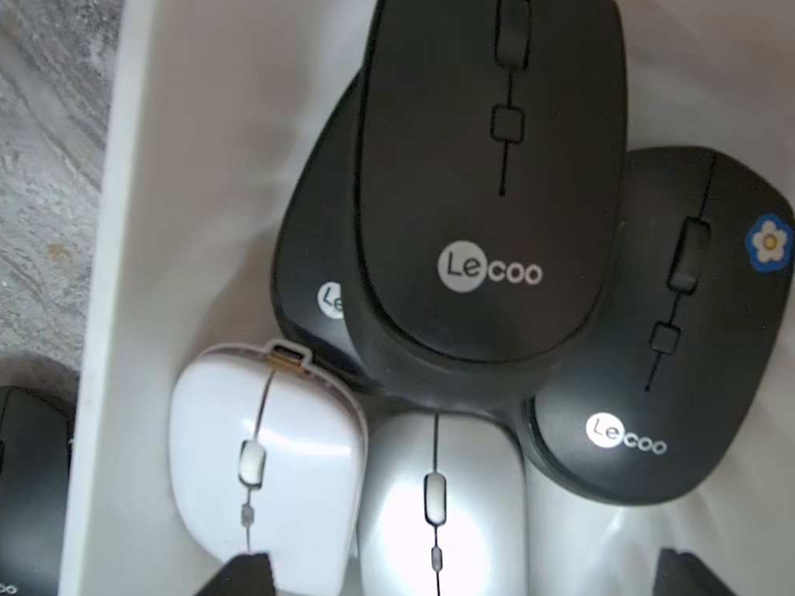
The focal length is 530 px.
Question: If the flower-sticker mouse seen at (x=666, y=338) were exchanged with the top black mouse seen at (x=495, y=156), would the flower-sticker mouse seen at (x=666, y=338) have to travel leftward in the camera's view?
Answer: yes

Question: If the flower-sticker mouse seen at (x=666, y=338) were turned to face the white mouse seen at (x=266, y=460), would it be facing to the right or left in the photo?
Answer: left

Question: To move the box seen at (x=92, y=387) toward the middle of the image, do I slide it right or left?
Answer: right

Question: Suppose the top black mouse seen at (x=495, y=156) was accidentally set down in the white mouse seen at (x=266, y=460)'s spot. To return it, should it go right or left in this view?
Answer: right

